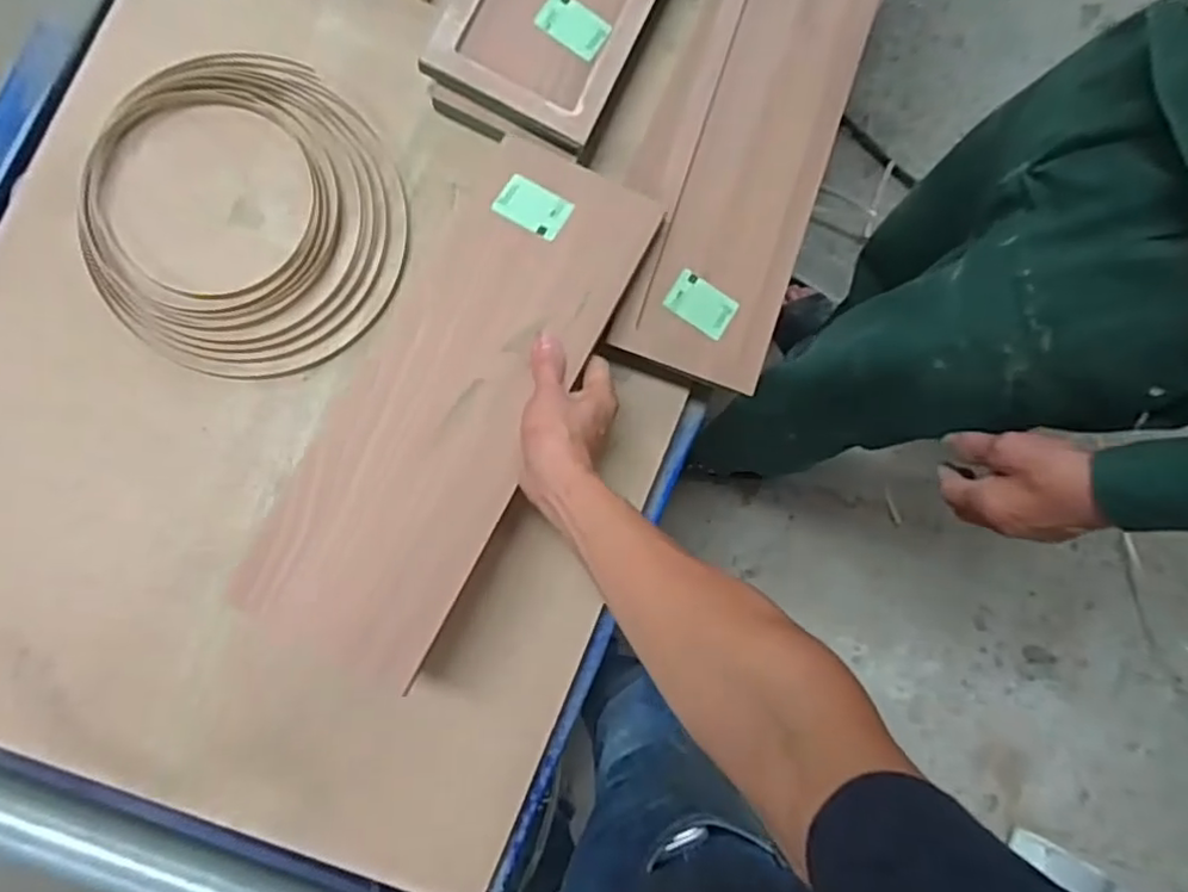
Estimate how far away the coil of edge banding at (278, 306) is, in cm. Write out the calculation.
Edges: (76, 215), (408, 215)
Real span ≈ 28.8 cm
Span in pixels = 408 - 76 = 332 px
Focal length ≈ 740 px
Distance = focal length · real span / span in pixels = 740 · 28.8 / 332 = 64.2 cm
